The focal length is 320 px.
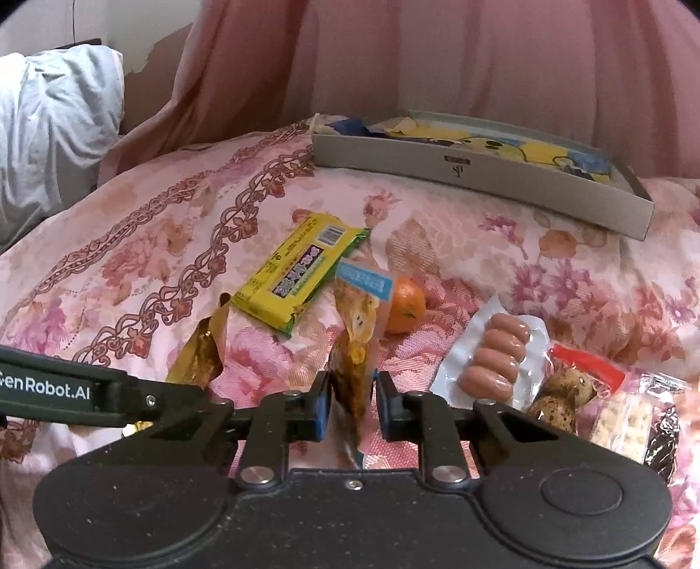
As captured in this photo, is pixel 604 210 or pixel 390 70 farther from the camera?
pixel 390 70

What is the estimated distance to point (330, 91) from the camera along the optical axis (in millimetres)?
522

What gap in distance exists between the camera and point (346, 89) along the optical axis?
1.700 feet

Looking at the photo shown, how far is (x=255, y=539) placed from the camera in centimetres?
4.0

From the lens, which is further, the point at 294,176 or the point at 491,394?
the point at 294,176

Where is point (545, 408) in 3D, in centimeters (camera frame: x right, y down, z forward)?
(10.6, 5.8, 15.1)

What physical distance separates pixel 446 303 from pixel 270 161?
24.0cm

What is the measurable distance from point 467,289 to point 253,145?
0.436 metres

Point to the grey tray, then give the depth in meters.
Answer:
(438, 162), 0.267 meters

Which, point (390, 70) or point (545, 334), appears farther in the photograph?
point (390, 70)

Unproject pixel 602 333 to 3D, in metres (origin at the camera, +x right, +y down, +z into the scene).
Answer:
(0.185, 0.023, 0.191)

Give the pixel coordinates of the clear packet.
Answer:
(357, 346)

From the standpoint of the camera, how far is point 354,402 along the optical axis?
121 mm

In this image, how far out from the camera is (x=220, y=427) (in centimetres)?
7.5

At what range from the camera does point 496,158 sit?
0.235 metres

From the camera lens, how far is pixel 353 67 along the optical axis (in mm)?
487

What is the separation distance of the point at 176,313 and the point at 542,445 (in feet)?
0.806

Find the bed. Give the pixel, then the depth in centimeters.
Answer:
(569, 280), 20.6 centimeters

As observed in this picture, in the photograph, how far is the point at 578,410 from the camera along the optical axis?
0.147 meters

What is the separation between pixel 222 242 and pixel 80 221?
10.70 inches
